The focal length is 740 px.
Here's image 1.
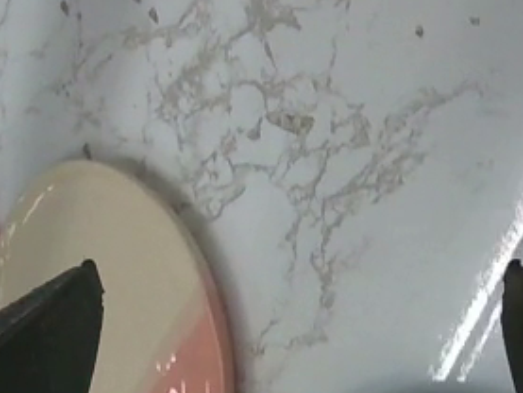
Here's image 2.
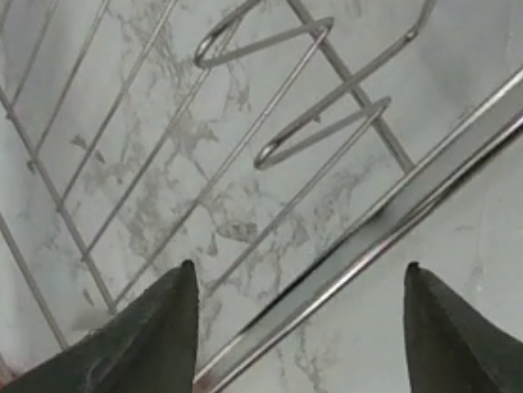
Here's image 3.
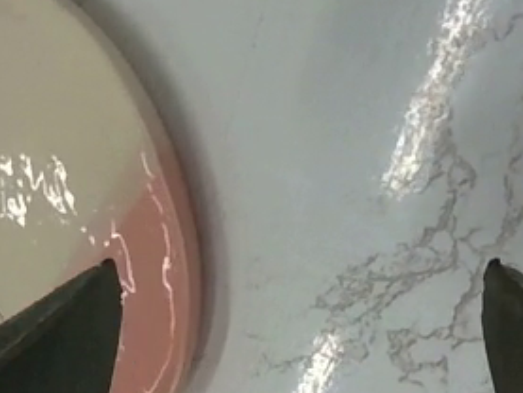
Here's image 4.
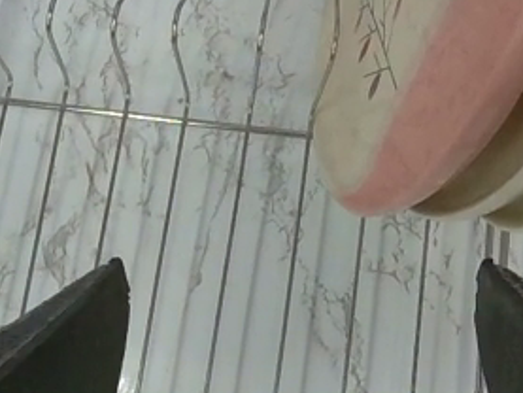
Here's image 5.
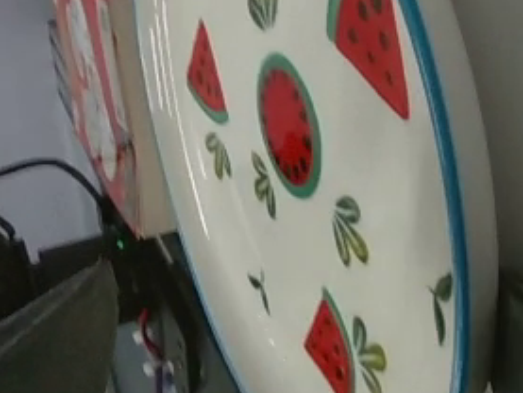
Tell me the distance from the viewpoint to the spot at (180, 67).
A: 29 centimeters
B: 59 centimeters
A: 29 centimeters
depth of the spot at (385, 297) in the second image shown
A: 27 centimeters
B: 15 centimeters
A: 27 centimeters
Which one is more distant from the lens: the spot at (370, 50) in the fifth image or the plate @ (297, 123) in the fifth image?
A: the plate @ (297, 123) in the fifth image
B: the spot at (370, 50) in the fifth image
A: the plate @ (297, 123) in the fifth image
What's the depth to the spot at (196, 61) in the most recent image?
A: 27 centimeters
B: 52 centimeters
A: 27 centimeters
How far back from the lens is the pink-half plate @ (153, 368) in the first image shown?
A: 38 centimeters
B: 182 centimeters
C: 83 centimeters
A: 38 centimeters
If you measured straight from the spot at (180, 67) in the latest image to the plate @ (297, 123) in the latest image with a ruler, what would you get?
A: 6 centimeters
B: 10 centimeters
B: 10 centimeters
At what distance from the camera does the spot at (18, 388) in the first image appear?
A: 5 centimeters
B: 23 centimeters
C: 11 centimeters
C: 11 centimeters
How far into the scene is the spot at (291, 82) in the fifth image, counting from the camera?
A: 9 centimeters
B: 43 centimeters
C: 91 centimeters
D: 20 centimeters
D: 20 centimeters
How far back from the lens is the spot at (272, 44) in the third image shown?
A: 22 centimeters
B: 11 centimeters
A: 22 centimeters
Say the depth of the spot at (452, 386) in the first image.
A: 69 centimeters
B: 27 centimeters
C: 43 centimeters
B: 27 centimeters
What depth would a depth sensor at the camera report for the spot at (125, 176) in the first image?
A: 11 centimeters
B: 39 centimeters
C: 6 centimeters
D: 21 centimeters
B: 39 centimeters
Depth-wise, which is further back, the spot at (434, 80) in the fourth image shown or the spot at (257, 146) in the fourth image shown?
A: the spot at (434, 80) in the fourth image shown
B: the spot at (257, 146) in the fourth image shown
B: the spot at (257, 146) in the fourth image shown
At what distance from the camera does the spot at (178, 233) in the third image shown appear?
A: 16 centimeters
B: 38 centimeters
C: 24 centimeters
C: 24 centimeters
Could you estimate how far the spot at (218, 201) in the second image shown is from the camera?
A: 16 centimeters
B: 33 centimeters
B: 33 centimeters
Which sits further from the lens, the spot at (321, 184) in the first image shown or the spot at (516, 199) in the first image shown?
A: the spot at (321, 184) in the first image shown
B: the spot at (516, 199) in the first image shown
A: the spot at (321, 184) in the first image shown
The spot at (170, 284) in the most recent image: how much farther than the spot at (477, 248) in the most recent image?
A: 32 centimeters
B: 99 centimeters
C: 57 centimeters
A: 32 centimeters
